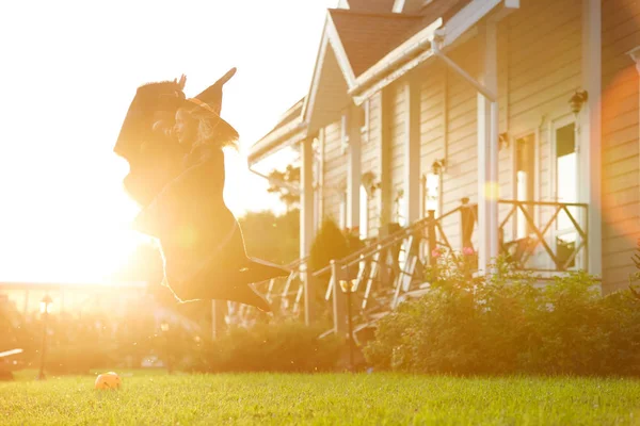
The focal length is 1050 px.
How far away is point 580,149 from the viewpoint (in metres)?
14.9

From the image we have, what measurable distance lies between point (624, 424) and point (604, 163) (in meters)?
8.21

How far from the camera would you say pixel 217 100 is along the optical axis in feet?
12.1

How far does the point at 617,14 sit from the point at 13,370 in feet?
60.6

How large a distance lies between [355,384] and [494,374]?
1.97m

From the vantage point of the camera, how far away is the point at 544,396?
9.27 meters

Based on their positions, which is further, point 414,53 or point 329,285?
point 329,285

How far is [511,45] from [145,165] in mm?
14590

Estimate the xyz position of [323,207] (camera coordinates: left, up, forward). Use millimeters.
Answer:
(-94, 148, 26484)

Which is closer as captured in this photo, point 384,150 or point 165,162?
point 165,162

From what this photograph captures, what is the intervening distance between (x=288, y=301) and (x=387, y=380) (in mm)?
10597

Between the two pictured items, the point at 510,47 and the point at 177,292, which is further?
the point at 510,47

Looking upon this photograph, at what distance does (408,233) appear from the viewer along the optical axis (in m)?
17.6

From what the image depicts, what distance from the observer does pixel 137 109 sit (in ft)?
12.0

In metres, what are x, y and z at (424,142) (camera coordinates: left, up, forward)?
(-2.08, 1.42, 21.05)

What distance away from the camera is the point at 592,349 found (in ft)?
40.3

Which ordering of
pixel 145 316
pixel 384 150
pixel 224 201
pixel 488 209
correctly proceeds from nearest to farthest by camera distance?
pixel 224 201, pixel 488 209, pixel 384 150, pixel 145 316

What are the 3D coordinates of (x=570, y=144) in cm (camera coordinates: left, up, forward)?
(-379, 104, 1595)

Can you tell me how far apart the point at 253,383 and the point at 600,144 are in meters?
5.99

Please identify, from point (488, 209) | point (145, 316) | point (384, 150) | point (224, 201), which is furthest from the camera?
point (145, 316)

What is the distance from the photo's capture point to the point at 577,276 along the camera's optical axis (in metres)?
13.2

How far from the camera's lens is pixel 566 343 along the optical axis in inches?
495

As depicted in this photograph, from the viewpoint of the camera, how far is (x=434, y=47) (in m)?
14.3
